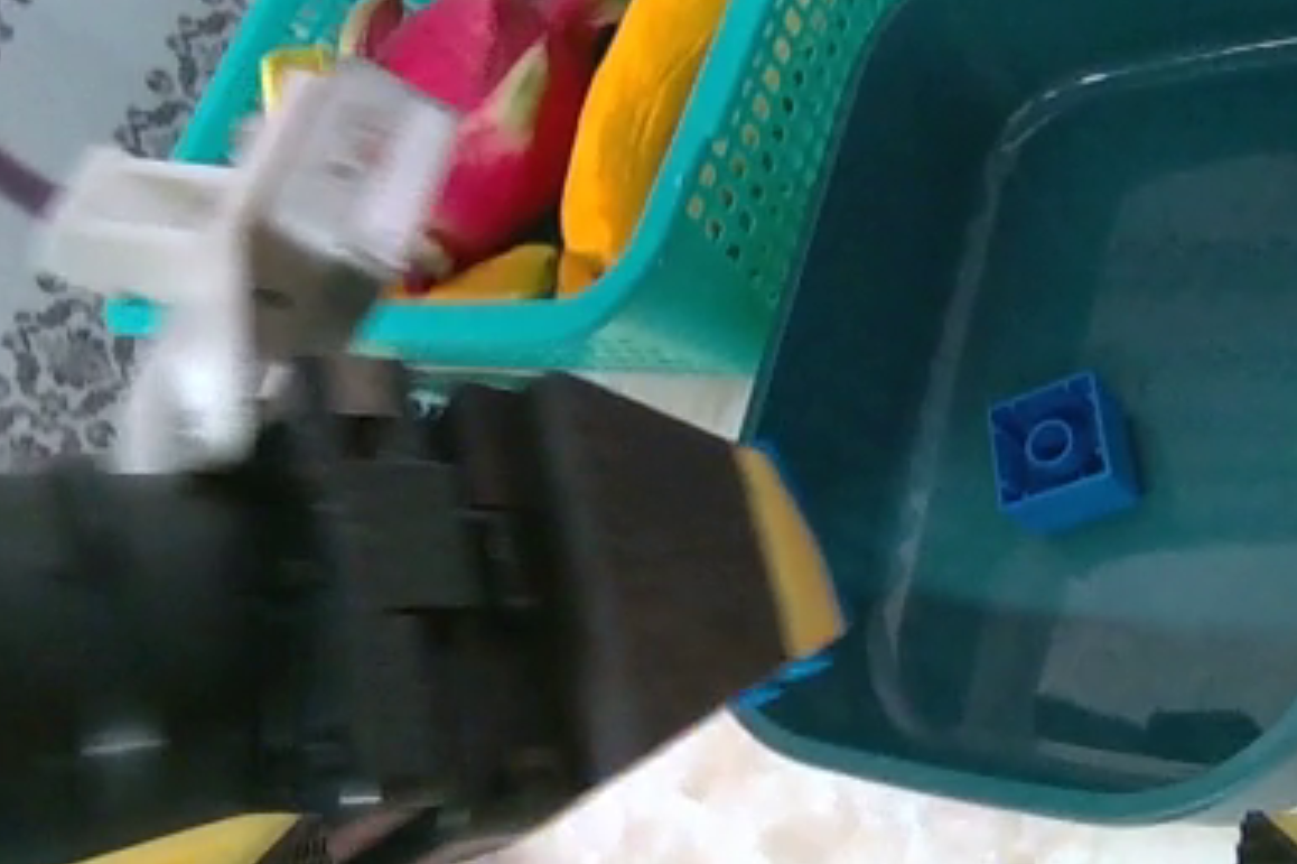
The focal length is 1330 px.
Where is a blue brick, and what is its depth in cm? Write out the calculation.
Location: (1060, 435)
Endpoints: (1038, 387), (1083, 521)
Size in the image = sqrt((1083 - 1038)^2 + (521 - 387)^2) = 141 px
Actual size ≈ 3.8 cm
Depth = focal length * actual size / size in the image = 1330 * 3.8 / 141 = 35.8 cm
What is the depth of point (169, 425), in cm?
19.6
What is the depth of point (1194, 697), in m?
0.315
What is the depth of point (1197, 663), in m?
0.318
